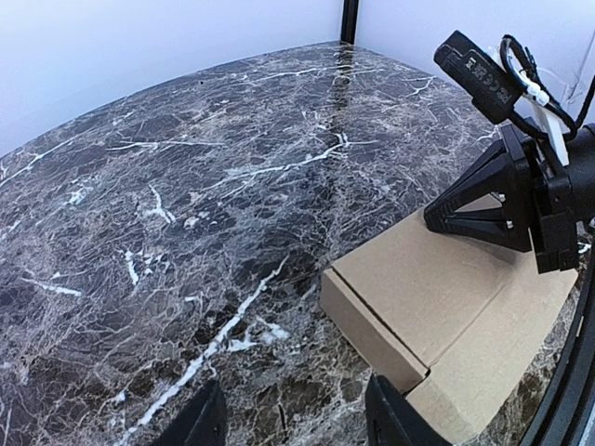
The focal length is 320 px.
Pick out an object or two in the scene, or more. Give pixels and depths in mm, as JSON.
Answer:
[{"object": "cardboard", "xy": [446, 288], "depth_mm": 186}, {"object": "short side wall", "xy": [372, 325], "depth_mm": 175}]

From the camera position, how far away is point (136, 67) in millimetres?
508

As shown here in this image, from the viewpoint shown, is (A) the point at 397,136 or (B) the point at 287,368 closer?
(B) the point at 287,368

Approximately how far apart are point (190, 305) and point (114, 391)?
89 millimetres

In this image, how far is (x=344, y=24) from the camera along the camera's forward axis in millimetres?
766

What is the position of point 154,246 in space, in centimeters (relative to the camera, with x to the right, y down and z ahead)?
(-12.1, 2.0, 27.0)

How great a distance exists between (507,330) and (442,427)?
0.078m

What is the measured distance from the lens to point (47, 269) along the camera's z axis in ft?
0.803

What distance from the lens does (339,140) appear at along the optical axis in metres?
0.392

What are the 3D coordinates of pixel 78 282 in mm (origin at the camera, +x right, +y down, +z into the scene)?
(-188, 51, 239)

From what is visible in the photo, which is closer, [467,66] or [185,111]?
[467,66]

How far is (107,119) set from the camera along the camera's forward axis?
43.9 centimetres

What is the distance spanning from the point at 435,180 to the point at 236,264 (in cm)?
24.4

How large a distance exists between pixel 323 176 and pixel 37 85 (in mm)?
510

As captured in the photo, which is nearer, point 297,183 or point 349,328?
point 349,328

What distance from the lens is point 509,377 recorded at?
14.3 centimetres

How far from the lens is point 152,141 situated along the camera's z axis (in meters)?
0.388

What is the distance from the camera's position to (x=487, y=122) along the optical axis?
0.468m
